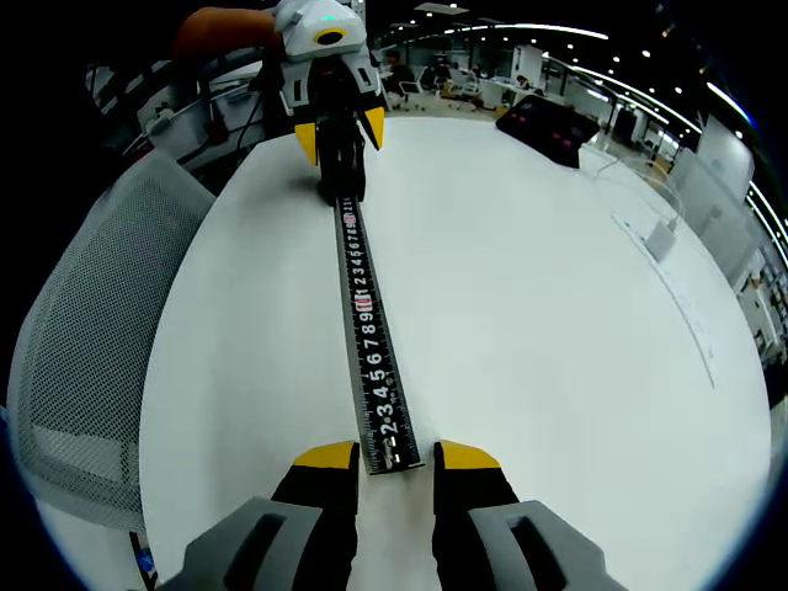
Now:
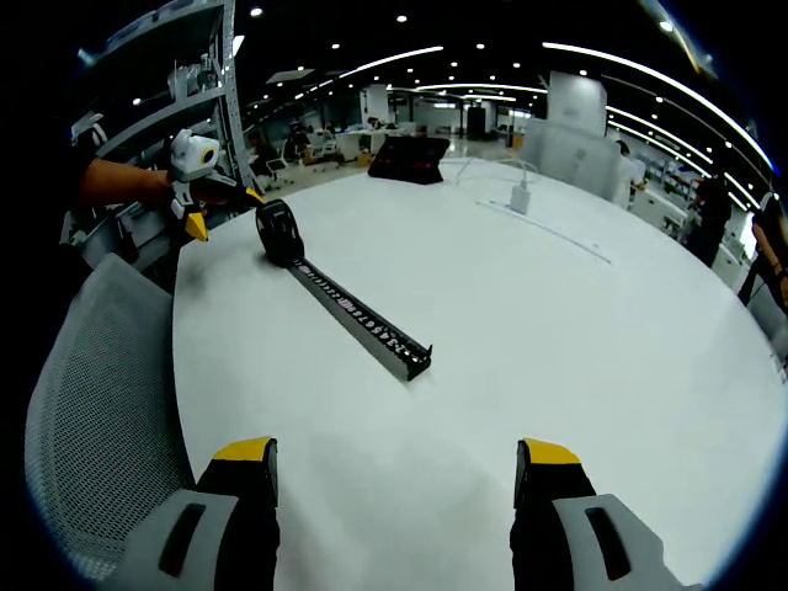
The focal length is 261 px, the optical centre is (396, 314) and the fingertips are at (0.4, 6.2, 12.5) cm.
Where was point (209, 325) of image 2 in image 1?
[222, 259]
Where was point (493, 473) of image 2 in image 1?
out of view
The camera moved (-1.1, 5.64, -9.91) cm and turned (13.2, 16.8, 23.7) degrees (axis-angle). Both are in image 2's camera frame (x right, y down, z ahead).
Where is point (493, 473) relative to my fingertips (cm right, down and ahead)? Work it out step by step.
Same point in image 1: out of view, so can't triangulate
Depth by eye: about 13.8 cm
Right of the camera: about 6.2 cm
Down from the camera: about 10.3 cm
From the fingertips = (right, down, depth) - fingertips = (6.2, 10.3, 13.8) - (0.4, 6.2, 12.5) = (5.8, 4.1, 1.3) cm
Between the fingers? no
